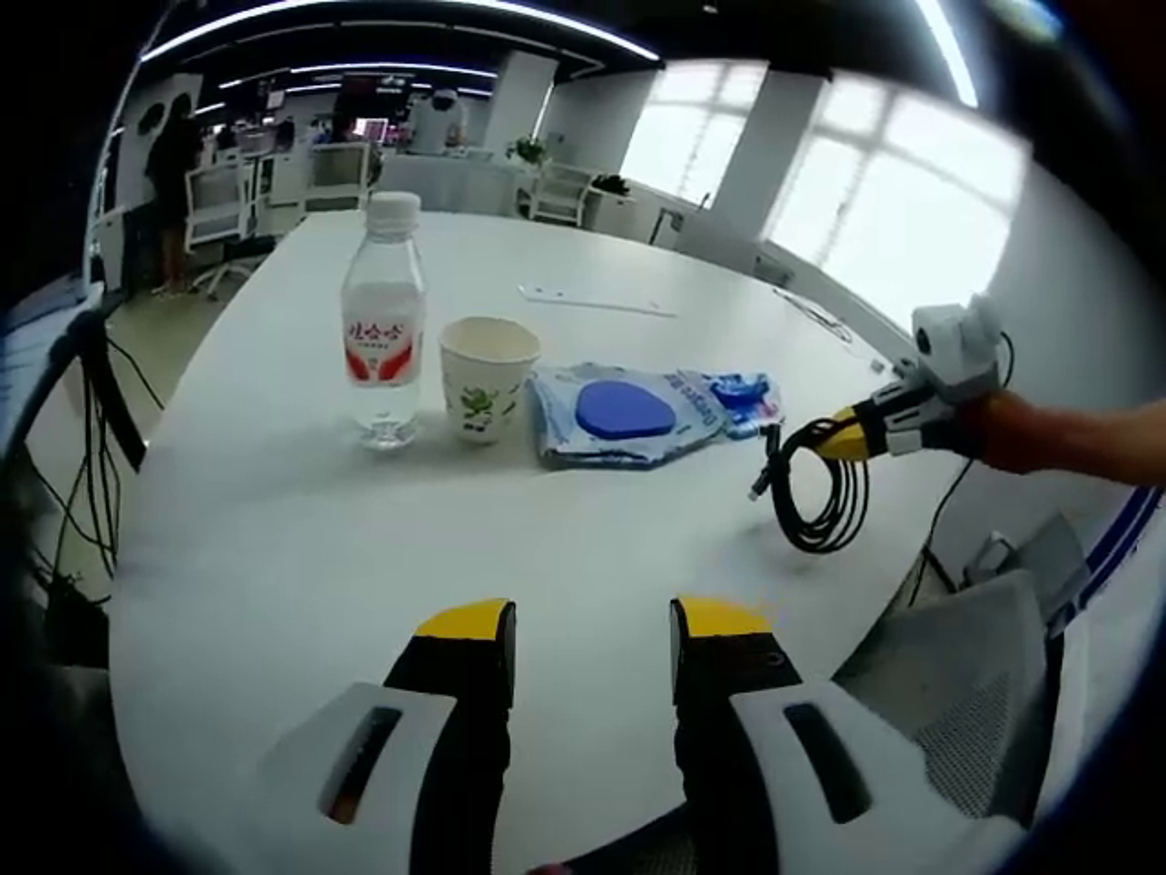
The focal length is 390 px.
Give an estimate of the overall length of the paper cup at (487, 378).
9.5 cm.
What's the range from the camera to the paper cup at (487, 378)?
24.6 cm.
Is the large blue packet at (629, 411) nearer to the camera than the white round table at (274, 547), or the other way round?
The white round table.
